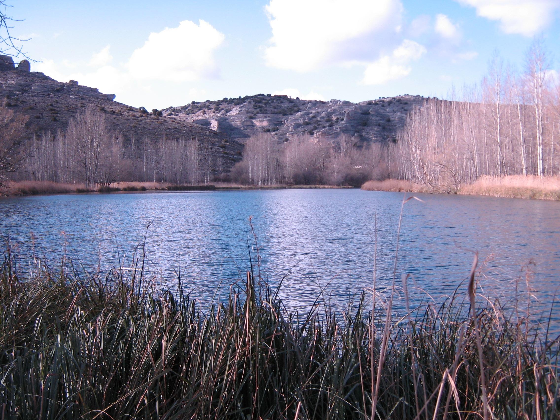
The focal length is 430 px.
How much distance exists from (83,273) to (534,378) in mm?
6109

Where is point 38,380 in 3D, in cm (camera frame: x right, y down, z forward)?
(-135, 95, 240)

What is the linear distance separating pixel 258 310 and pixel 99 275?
3.21 m

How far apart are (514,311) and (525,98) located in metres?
30.8

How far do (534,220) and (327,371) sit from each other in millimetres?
13851

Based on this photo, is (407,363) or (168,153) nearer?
(407,363)

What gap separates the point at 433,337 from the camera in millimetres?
3316

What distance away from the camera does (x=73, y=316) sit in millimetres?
3139

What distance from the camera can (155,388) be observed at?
253 centimetres

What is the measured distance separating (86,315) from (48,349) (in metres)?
0.97

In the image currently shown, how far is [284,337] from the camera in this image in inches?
115

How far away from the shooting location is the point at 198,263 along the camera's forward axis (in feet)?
27.0

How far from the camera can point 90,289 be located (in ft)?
13.6

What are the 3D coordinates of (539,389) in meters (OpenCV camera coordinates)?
(1.33, 0.92, 2.21)

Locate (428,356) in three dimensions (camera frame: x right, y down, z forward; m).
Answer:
(1.01, 0.99, 2.93)

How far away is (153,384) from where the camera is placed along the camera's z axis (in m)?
2.53

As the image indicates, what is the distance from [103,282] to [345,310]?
3.27 metres

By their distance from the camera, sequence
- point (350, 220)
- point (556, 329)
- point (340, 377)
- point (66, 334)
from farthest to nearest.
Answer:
1. point (350, 220)
2. point (556, 329)
3. point (66, 334)
4. point (340, 377)

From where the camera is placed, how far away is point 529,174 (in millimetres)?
32094

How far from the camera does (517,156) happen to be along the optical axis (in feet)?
121

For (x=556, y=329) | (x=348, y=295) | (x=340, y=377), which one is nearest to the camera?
(x=340, y=377)

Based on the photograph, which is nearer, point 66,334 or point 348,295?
point 66,334

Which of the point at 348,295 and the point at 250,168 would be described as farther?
the point at 250,168
